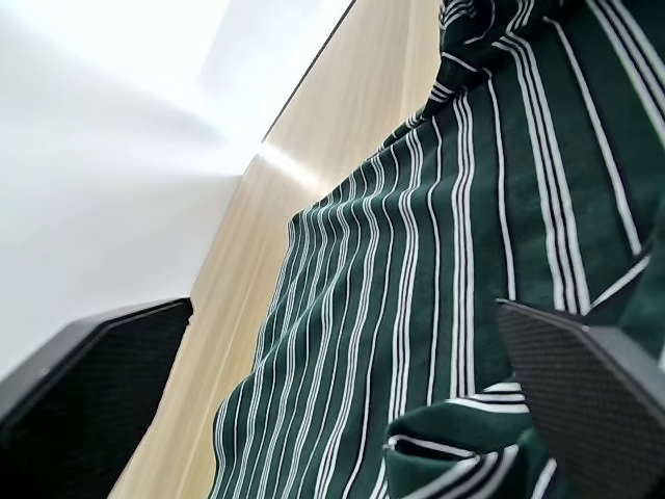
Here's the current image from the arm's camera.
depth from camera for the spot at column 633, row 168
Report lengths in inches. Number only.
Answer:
4.0
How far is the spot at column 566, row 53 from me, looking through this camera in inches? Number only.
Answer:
5.5
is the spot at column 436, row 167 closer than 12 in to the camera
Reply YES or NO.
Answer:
YES.
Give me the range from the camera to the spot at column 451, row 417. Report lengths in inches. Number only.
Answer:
4.1
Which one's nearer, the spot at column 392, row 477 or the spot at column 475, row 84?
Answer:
spot at column 392, row 477
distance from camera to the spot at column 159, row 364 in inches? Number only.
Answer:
3.0
